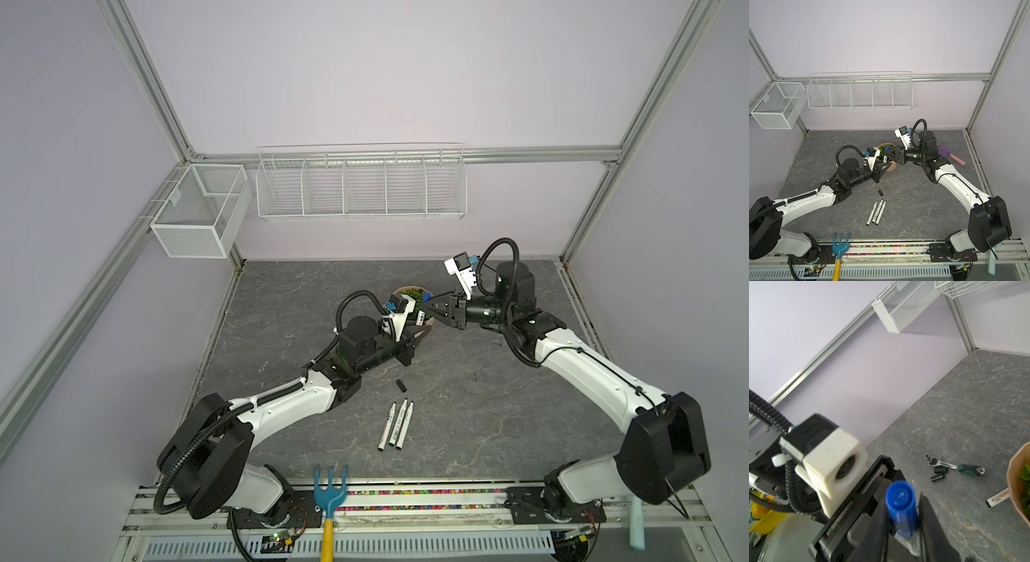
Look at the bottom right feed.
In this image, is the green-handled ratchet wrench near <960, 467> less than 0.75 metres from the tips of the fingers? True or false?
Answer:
True.
